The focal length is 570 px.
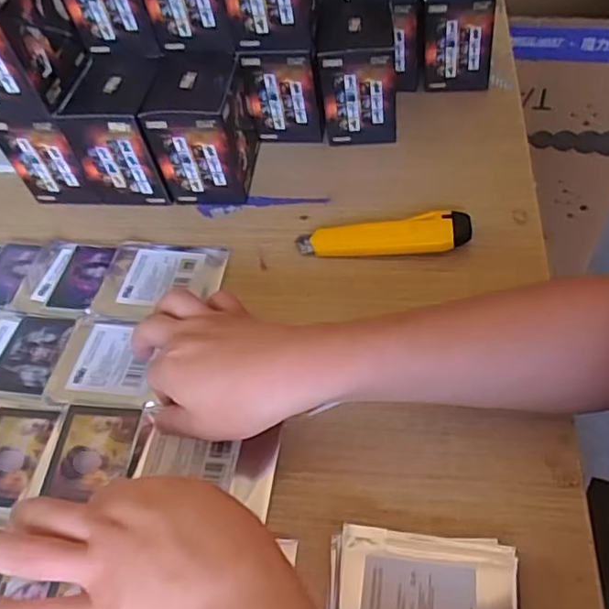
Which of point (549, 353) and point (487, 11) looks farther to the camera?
point (487, 11)

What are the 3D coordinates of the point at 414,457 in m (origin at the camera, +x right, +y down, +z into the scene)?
(0.077, 0.105, 0.394)

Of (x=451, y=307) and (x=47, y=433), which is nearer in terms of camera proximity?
(x=451, y=307)

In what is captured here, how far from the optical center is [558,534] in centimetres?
35.1

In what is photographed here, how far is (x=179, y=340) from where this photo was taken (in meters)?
0.37

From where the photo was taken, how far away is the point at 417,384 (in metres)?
0.35

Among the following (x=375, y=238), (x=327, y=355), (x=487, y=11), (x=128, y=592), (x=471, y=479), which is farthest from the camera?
(x=487, y=11)

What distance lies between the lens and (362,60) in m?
0.51

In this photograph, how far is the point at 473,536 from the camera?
358 mm

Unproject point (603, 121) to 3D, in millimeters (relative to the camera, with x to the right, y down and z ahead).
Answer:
(466, -286, 838)

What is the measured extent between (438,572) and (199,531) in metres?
0.14

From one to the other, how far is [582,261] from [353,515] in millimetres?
880

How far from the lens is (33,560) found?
308 millimetres

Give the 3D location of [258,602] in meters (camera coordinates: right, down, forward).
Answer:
(-0.020, 0.137, 0.274)

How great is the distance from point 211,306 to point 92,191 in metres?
0.24

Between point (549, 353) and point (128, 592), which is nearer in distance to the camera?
point (128, 592)

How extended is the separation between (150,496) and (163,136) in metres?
0.31

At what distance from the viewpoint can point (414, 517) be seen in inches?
14.60

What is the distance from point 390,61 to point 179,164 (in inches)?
8.44

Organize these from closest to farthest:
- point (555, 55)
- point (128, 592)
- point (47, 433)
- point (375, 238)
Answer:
point (128, 592) < point (47, 433) < point (375, 238) < point (555, 55)

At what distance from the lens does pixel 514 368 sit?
34.7 centimetres

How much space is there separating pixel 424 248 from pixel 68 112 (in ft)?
1.07

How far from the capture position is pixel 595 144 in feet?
2.86
